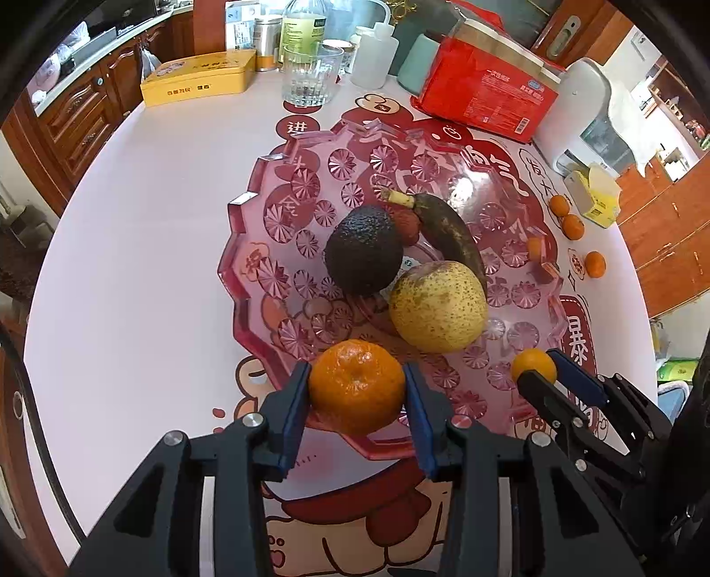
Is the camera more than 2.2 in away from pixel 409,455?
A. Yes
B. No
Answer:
A. Yes
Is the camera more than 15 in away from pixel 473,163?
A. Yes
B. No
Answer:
B. No
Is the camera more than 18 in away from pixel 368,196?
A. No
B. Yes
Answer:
A. No
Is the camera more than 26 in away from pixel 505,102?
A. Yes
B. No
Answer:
B. No
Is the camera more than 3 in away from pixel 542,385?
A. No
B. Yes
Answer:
B. Yes
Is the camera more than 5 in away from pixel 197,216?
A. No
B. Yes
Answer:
B. Yes
